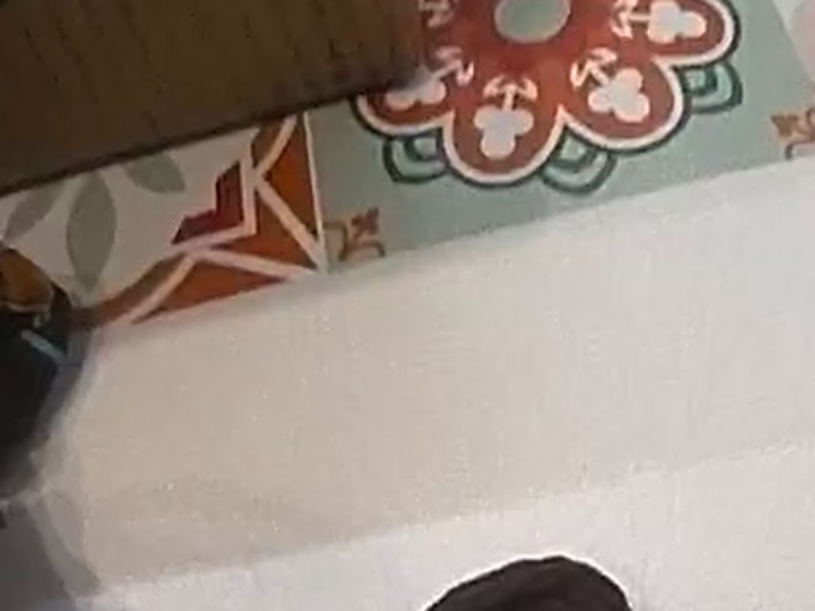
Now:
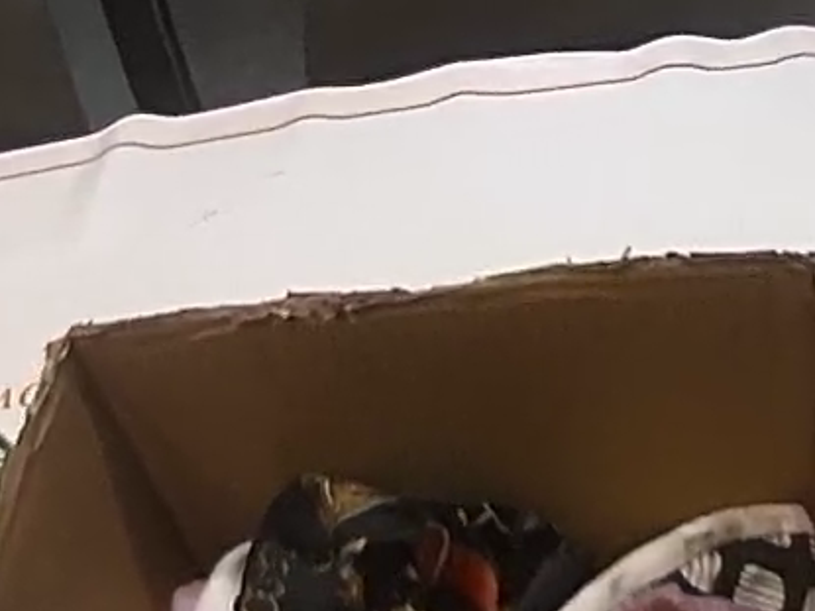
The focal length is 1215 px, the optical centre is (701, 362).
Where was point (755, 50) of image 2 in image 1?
out of view
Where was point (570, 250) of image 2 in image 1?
out of view
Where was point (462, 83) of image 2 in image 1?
out of view
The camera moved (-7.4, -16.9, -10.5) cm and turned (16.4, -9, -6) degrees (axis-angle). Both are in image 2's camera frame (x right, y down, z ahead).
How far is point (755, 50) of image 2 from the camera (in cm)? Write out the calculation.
Match in image 1: out of view, so can't triangulate
Estimated depth ≈ 72.3 cm
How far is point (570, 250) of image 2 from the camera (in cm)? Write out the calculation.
Match in image 1: out of view, so can't triangulate
Estimated depth ≈ 59.7 cm
